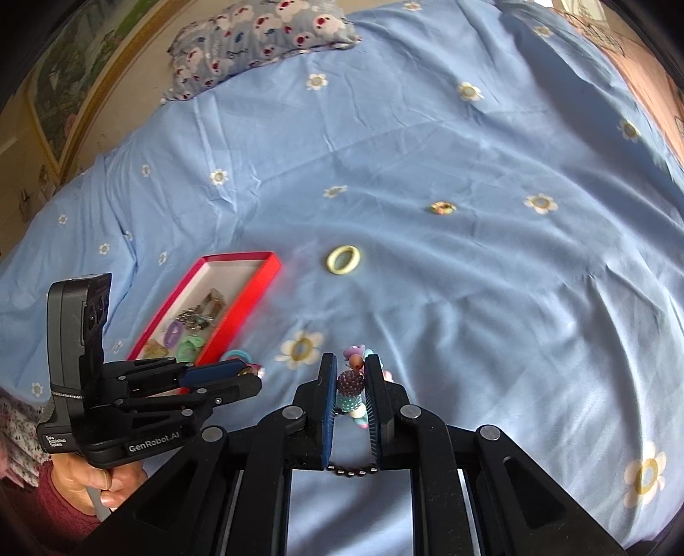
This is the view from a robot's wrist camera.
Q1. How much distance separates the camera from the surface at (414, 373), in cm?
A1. 18.5 centimeters

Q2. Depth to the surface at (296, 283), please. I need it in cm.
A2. 32.5 centimeters

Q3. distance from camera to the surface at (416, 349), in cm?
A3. 19.9 centimeters

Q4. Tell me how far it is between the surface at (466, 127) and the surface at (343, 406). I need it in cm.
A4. 48.4 centimeters

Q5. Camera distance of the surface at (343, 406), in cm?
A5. 12.1 centimeters

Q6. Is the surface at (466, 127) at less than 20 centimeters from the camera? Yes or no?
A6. no

